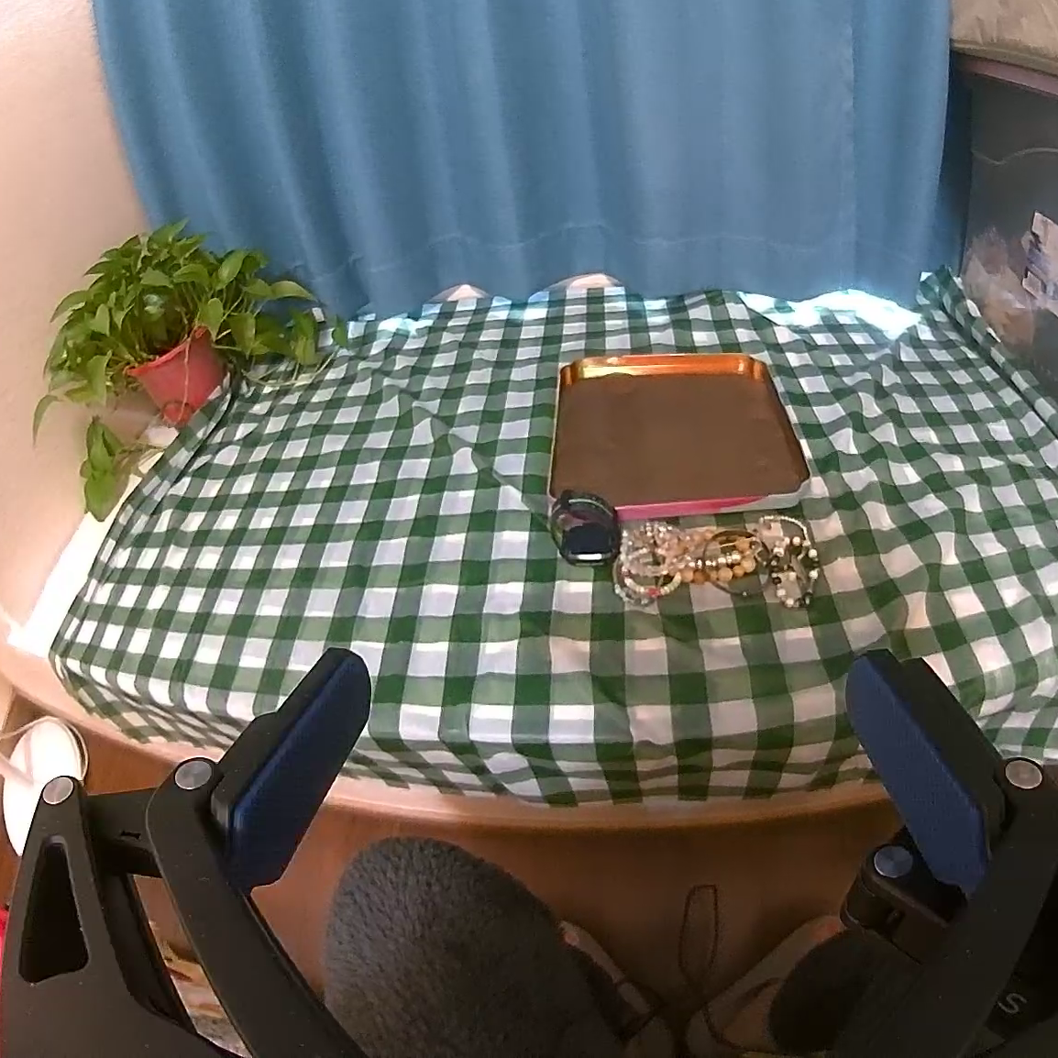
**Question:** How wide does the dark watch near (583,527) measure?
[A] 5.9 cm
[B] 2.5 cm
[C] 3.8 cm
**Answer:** [A] 5.9 cm

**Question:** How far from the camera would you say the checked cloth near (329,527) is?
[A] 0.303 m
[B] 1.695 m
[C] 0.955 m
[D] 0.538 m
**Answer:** [D] 0.538 m

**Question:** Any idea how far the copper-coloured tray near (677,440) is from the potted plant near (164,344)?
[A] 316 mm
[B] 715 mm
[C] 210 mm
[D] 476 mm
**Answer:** [B] 715 mm

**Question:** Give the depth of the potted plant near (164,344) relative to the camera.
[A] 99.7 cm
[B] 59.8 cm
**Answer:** [B] 59.8 cm

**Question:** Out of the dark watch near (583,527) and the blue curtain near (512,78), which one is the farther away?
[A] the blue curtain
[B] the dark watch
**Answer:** [A] the blue curtain

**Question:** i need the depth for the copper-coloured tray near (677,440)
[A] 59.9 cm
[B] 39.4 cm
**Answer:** [A] 59.9 cm

